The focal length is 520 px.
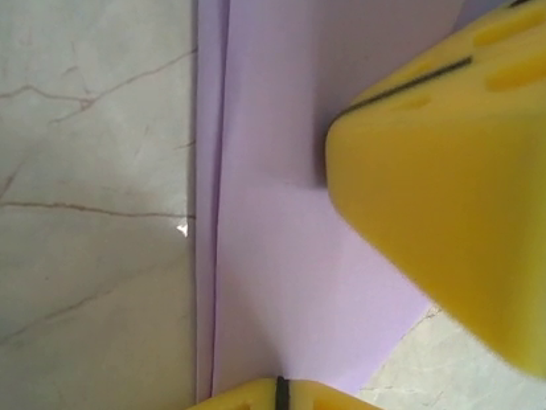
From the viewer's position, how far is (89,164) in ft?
0.20

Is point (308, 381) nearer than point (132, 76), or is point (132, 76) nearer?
point (132, 76)

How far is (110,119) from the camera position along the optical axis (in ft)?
0.20

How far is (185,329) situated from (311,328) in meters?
0.03

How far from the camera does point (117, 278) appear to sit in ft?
0.22

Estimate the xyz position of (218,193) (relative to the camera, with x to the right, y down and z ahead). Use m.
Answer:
(-0.008, -0.002, 0.073)

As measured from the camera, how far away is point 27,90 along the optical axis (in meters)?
0.06

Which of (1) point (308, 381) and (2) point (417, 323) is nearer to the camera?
(1) point (308, 381)

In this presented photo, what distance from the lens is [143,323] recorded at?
72 mm

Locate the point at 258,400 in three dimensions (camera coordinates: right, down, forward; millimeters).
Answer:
(-2, 31, 81)

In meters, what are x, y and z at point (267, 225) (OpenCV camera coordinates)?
(-0.001, 0.003, 0.080)

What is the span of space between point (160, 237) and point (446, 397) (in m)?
0.10

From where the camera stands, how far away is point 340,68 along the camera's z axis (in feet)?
0.26

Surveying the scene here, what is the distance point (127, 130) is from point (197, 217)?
1.6 cm

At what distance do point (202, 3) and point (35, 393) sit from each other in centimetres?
5.3

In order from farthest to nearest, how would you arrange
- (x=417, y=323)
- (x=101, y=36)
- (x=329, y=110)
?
(x=417, y=323) > (x=329, y=110) > (x=101, y=36)

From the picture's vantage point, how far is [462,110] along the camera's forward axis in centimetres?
5.7

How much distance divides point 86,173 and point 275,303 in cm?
3.9

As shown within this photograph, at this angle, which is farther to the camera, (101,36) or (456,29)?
(456,29)

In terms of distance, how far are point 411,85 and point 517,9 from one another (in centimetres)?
2.5

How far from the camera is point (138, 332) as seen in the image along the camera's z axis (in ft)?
0.24

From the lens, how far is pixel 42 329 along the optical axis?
0.06m

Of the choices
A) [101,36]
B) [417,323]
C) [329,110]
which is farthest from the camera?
[417,323]
